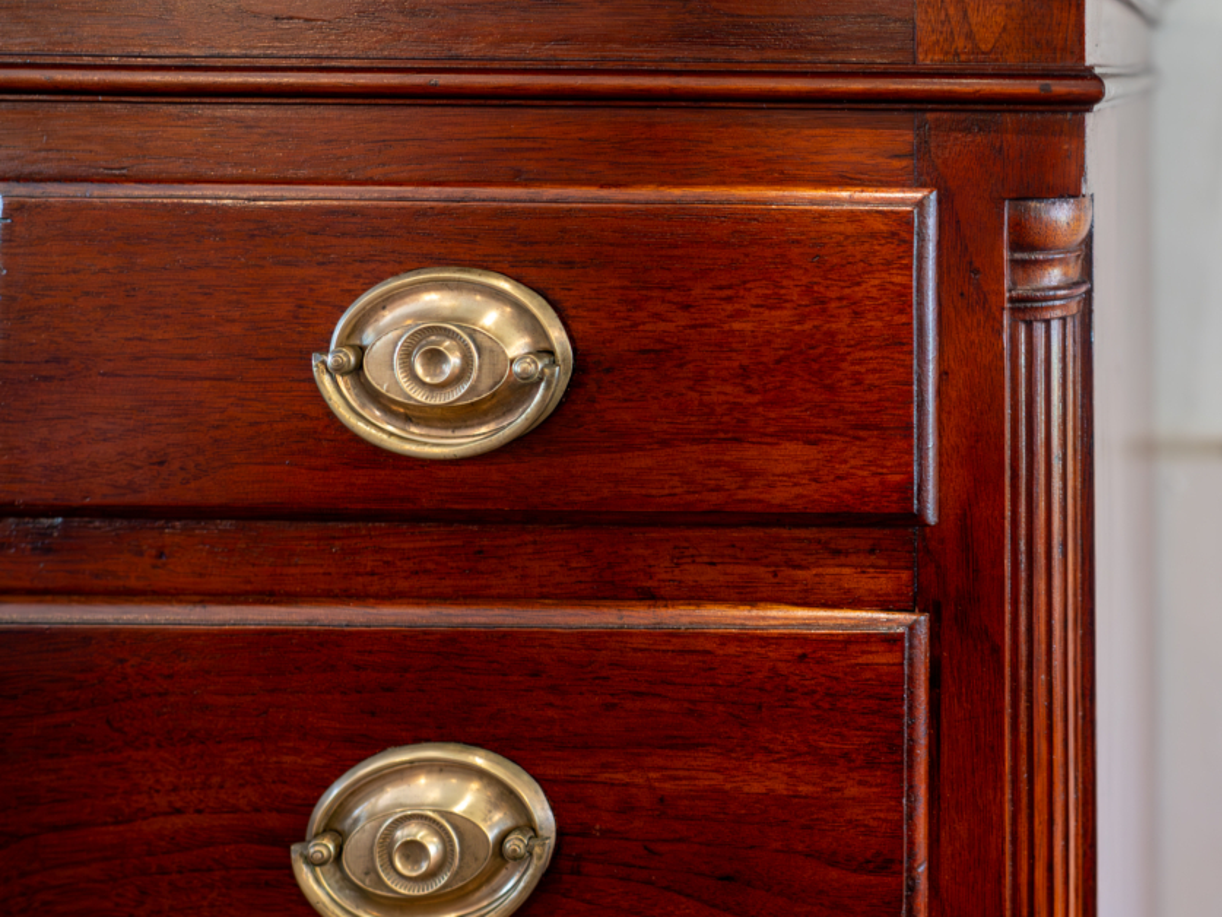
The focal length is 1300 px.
### Looking at this photo, what's the depth of point [418, 272]? Measure in centimetres. Leave out the unit.
36.4

### Looking at this photo, what's the depth of the carved column capital near [1048, 254]? Measure in centimetres. Leave out the unit.
37.0

### Looking at this photo, what's the depth of point [749, 320]? Measure in centimetres. Leave out the unit.
36.4

### Looking at this photo, what's the depth of point [835, 60]? Measure in centimetres. Leave out the unit.
36.9

